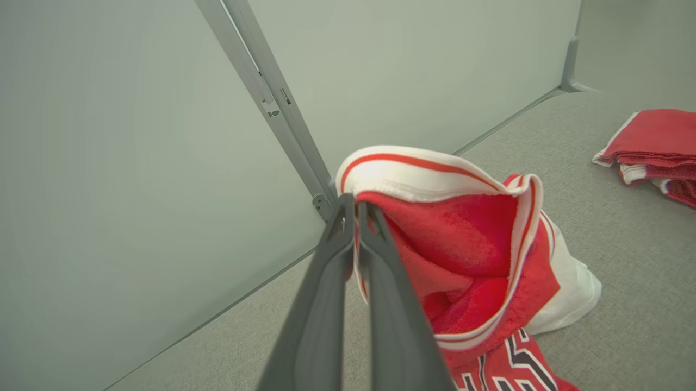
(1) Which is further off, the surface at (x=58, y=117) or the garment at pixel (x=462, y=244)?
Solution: The surface at (x=58, y=117) is farther.
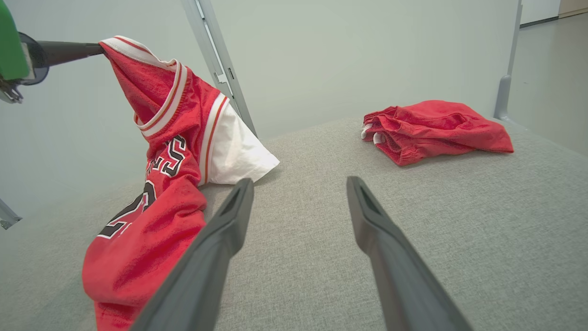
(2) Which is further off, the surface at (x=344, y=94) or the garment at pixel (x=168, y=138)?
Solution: The surface at (x=344, y=94) is farther.
